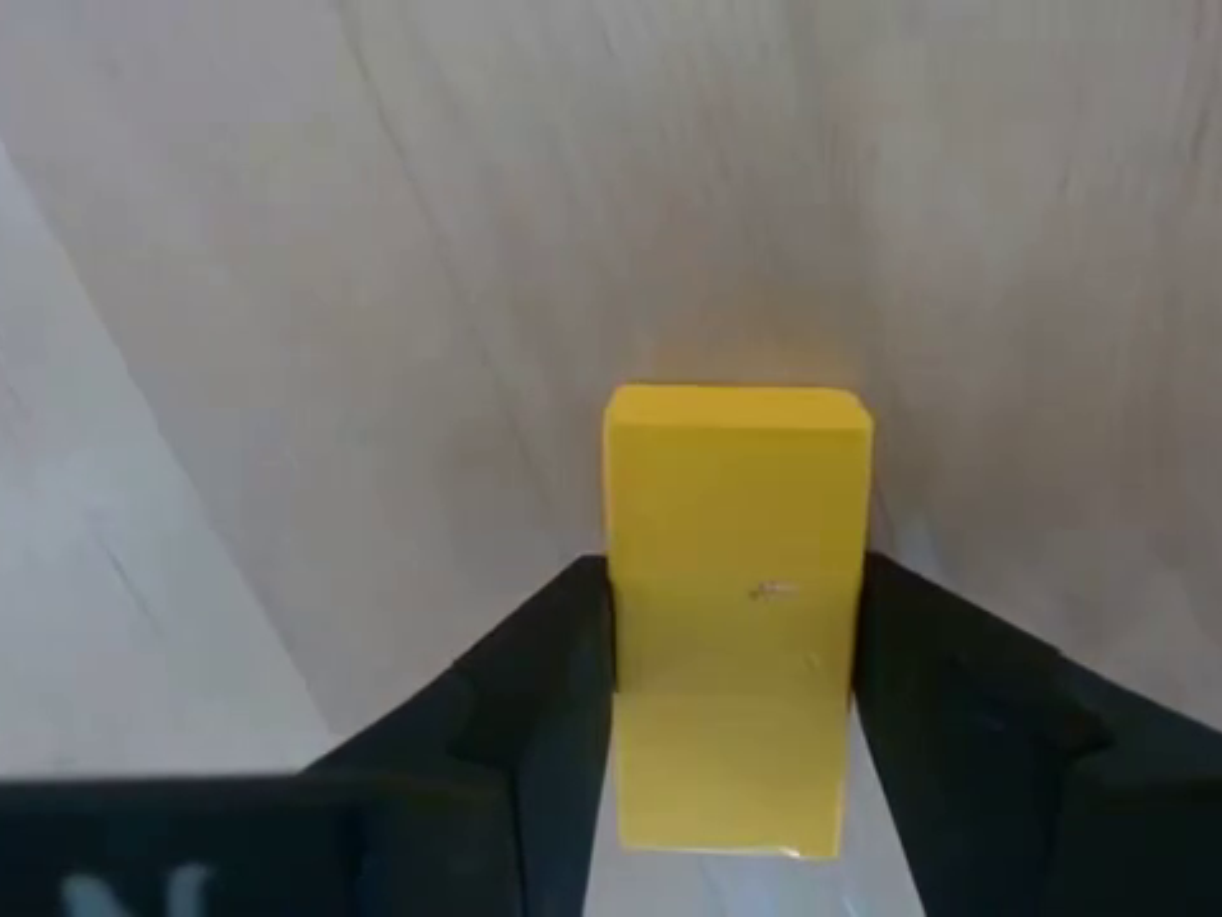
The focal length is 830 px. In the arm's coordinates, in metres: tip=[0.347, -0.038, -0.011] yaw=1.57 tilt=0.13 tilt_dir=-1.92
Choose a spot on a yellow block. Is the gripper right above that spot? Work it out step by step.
Yellow block: pixel (739, 599)
Going straight down, the gripper lands at: (732, 600)
Gap right in the picture ≈ 0.001 m
Gap up in the picture ≈ 0.007 m
Picture right, in the arm's axes = (cos(yaw), sin(yaw)) = (cos(1.57), sin(1.57)) = (0.001, 1.000)
Picture up, in the arm's axes = (-sin(yaw), cos(yaw)) = (-1.000, 0.001)
Move = gap right × picture right + gap up × picture up = 0.001 × (0.001, 1.000) + 0.007 × (-1.000, 0.001) = (-0.007, 0.001) m
New position = tip + move = (0.347, -0.038) + (-0.007, 0.001) = (0.340, -0.037) m
Length of the move = √((-0.007)² + 0.001²) = 0.007 m
Lined up (within 0.02 m)? 0.007 < 0.02, so yes
